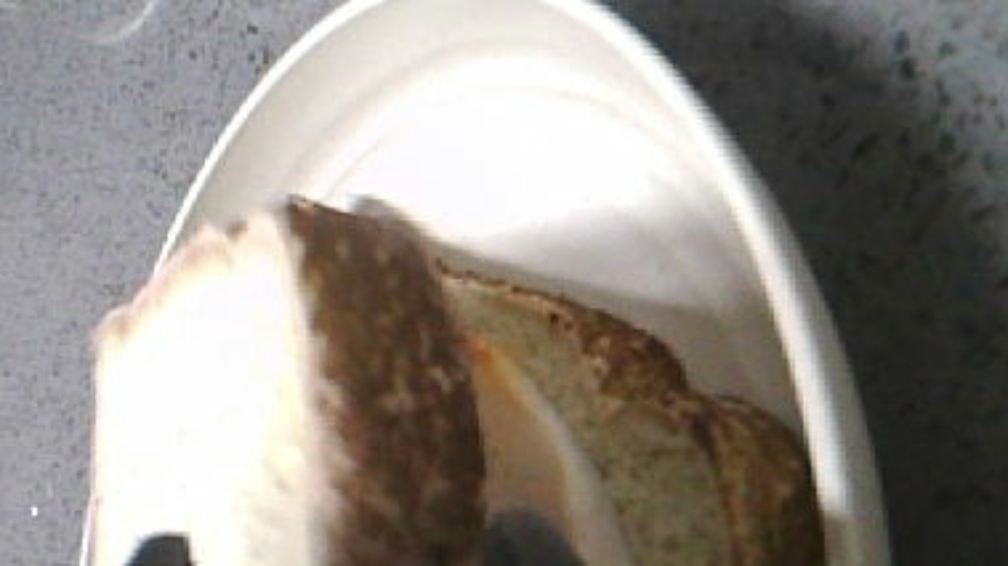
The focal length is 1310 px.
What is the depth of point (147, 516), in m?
0.141
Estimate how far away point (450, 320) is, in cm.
12.5
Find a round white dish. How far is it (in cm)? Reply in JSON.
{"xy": [485, 99], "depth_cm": 21.6}
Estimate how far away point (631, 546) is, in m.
0.154
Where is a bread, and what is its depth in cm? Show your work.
Position in the image: (703, 476)
Endpoints: (626, 527), (784, 428)
Size in the image = √((784 - 626)² + (527 - 428)²) = 186 px
Physical size ≈ 2.1 cm
Distance = focal length · physical size / size in the image = 1310 · 2.1 / 186 = 14.8 cm
